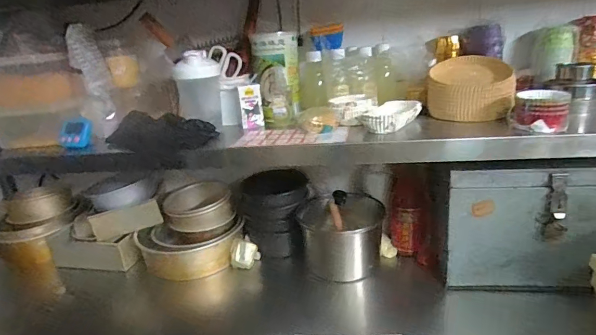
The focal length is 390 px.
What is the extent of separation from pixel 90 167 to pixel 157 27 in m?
0.325

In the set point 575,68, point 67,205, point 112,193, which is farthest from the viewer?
point 67,205

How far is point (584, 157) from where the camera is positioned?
640 mm

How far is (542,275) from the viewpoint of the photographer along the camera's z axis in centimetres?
71.4

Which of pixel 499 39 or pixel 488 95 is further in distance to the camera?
pixel 499 39

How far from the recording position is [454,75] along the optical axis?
745mm

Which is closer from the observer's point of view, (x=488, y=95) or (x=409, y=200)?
(x=488, y=95)

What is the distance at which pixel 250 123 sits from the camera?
825 mm

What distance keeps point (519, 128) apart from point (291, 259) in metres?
0.534

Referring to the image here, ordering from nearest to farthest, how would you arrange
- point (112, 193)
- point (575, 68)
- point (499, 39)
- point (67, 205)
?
point (575, 68) → point (499, 39) → point (112, 193) → point (67, 205)

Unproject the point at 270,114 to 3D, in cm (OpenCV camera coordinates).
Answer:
(-6.0, -11.4, 84.0)

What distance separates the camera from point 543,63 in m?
0.783

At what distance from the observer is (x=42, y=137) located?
0.860 metres

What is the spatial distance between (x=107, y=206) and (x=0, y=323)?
64.1cm

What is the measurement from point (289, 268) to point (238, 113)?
1.209ft

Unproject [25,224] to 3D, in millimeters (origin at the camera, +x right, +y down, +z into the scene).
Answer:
(-677, 141, 971)

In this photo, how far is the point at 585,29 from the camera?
2.479 ft

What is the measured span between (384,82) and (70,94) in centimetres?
67.3

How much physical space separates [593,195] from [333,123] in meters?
0.458

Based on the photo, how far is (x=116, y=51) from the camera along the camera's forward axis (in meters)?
0.896

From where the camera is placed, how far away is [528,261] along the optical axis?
0.711 meters

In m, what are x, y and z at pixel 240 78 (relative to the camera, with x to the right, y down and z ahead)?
(-0.122, -0.188, 0.830)

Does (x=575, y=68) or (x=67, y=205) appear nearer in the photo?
(x=575, y=68)
